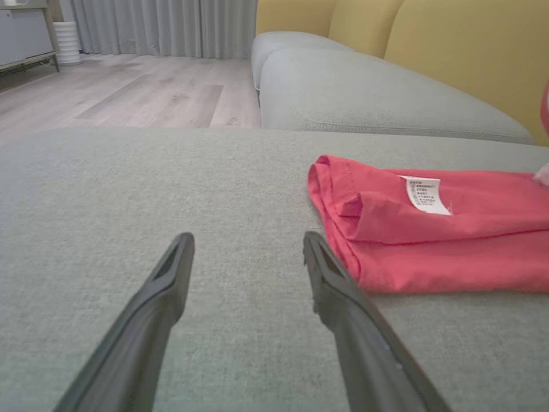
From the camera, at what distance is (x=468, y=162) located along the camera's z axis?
1.097 feet

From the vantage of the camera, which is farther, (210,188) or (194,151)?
(194,151)

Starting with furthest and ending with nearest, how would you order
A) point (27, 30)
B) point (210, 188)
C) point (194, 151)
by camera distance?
point (27, 30) > point (194, 151) > point (210, 188)

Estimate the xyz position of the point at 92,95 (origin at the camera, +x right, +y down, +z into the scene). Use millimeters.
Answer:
(-1177, -721, 1723)

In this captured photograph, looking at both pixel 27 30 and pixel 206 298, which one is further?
pixel 27 30

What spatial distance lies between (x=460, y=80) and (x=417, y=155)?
817 mm

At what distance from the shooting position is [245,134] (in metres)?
0.361

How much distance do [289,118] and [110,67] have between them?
8.495 feet

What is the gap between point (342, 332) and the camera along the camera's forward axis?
76 mm

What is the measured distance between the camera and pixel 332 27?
2337 mm

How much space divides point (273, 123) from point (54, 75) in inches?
93.11

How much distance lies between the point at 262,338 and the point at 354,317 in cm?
8.3

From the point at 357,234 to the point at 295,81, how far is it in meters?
0.716

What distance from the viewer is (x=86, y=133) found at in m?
0.343

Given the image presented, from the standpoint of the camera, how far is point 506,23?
791 mm

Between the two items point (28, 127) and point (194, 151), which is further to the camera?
point (28, 127)

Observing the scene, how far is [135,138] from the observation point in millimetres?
334

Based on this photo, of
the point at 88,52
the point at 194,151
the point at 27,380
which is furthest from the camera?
the point at 88,52

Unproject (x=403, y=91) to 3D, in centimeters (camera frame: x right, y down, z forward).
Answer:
(30.5, -27.1, 70.4)

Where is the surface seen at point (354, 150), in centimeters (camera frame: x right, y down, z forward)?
(9.2, -6.3, 33.8)

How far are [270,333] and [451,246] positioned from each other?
5.44 inches

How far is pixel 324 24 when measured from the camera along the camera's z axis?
238.9 cm

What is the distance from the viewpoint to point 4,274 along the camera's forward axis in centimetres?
15.3
